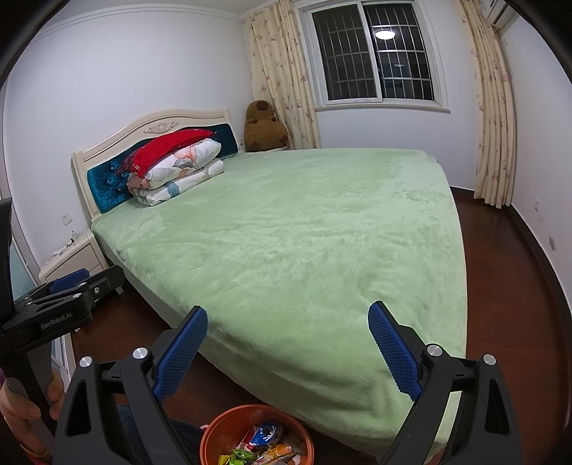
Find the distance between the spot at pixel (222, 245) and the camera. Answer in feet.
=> 1.7 feet
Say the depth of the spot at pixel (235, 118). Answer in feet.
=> 7.4 feet
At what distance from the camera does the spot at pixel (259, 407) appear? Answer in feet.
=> 1.3 feet
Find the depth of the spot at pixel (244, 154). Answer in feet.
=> 7.6 feet
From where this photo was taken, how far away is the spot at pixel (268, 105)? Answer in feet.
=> 7.6 feet
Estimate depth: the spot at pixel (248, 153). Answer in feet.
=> 7.6 feet
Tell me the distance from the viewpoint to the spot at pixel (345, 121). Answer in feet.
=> 7.0 feet
